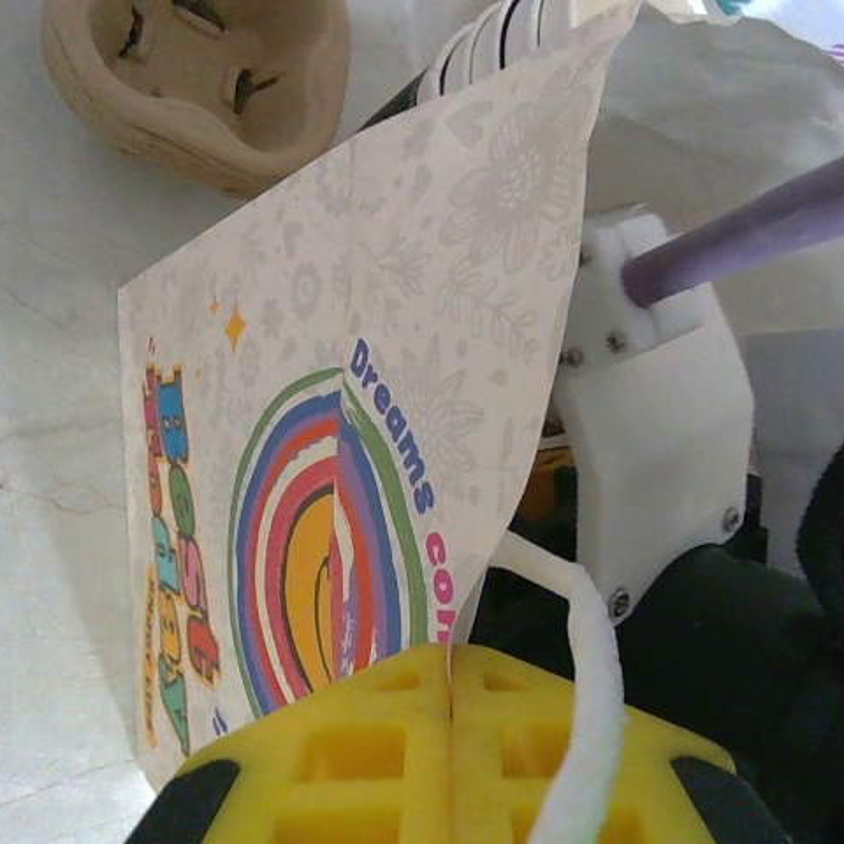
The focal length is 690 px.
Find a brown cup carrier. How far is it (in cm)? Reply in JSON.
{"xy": [222, 92], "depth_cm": 29.3}
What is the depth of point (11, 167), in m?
0.270
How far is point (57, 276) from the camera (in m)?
0.280
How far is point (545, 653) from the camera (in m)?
0.130
